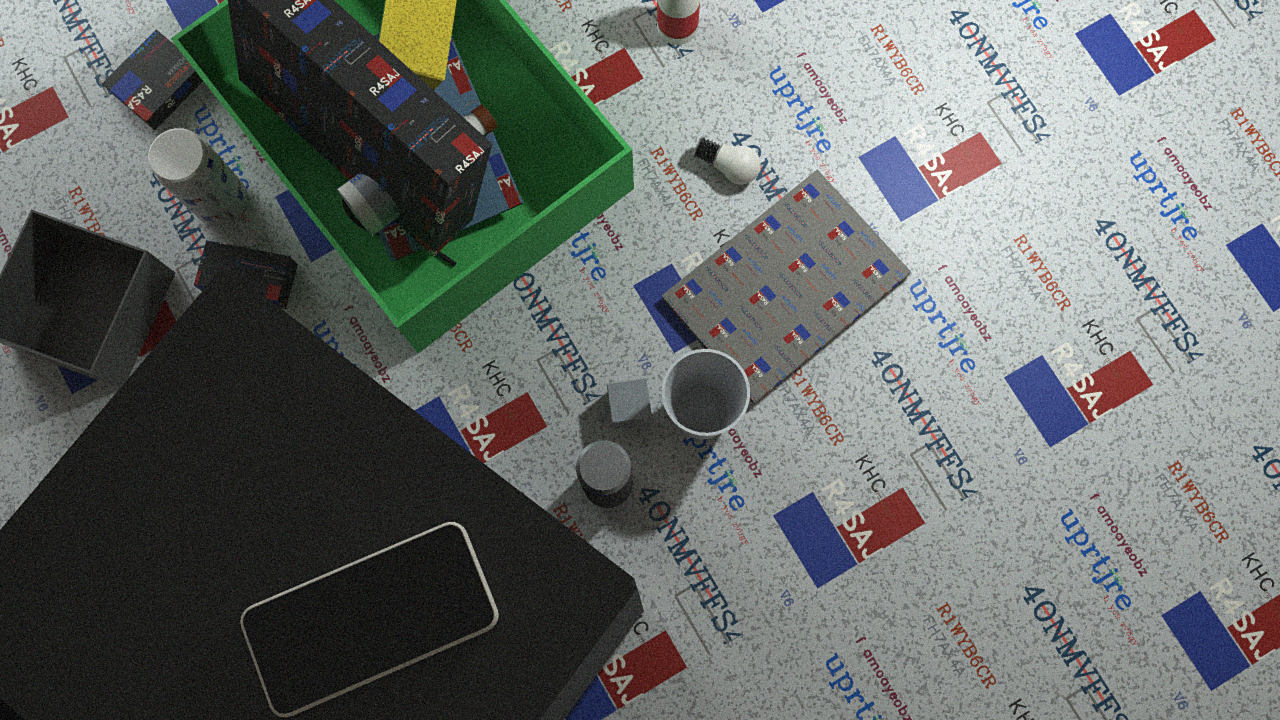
distance from camera to the surface at (876,259)?
[A] 2.84 meters
[B] 1.43 meters
[C] 2.01 meters
-> B
Along the viewing direction, how far away is the box @ (153,80)?
[A] 5.08 meters
[B] 2.73 meters
[C] 1.47 meters
-> C
Along the viewing direction, how far away is the jar @ (197,176)?
[A] 0.94 meters
[B] 1.33 meters
-> B
What's the distance from my viewpoint to the coin @ (250,238)?
[A] 3.12 meters
[B] 1.45 meters
[C] 0.68 meters
[D] 6.69 meters
-> B
Okay, how far behind the surface at (179,591) does the surface at (565,258) sit?
[A] 0.44 meters
[B] 0.66 meters
-> B
How far is the cup @ (705,393) from me, looking through this camera?
[A] 0.90 meters
[B] 1.41 meters
-> B
If I drew a straight line from the cup @ (705,393) to the box @ (153,80), how long would it be?
[A] 7.19 meters
[B] 0.71 meters
[C] 3.32 meters
[D] 1.53 meters
-> B
